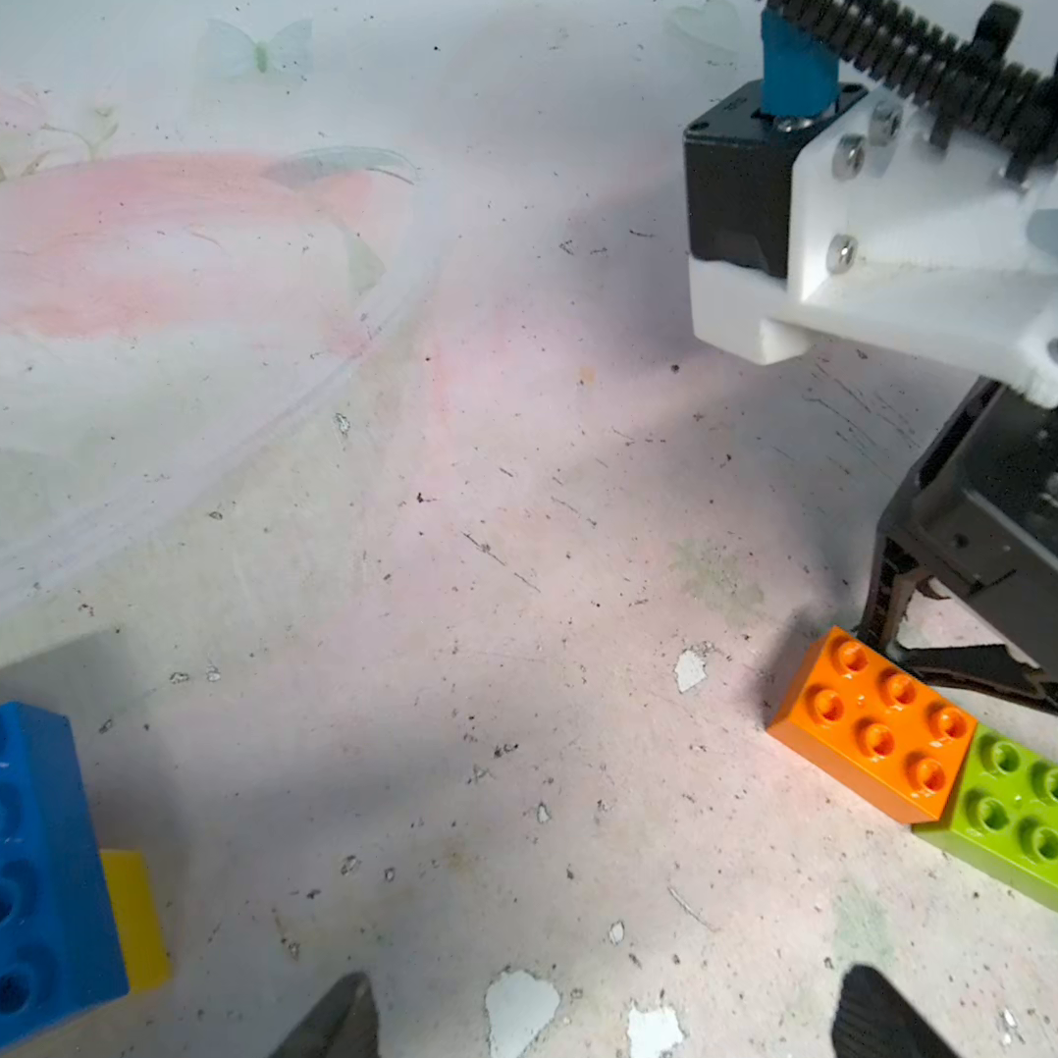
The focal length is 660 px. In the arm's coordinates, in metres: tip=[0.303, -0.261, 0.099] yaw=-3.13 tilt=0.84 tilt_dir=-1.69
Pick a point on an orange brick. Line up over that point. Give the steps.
Orange brick: pixel (868, 723)
Where the gripper would land: (561, 930)
Offset right in the image ≈ 0.081 m
Offset up in the image ≈ 0.048 m
Image right, in the arm's axes = (cos(yaw), sin(yaw)) = (cos(-3.13), sin(-3.13)) = (-1.000, -0.012)
Image up, in the arm's axes = (-sin(yaw), cos(yaw)) = (0.012, -1.000)
Move = offset right × image right + offset up × image up = 0.081 × (-1.000, -0.012) + 0.048 × (0.012, -1.000) = (-0.080, -0.049) m
Target = tip + move = (0.303, -0.261) + (-0.080, -0.049) = (0.223, -0.310) m
Distance to move = √((-0.080)² + (-0.049)²) = 0.094 m
Lined up before moving (within 0.02 m)? 0.094 ≥ 0.02, so no
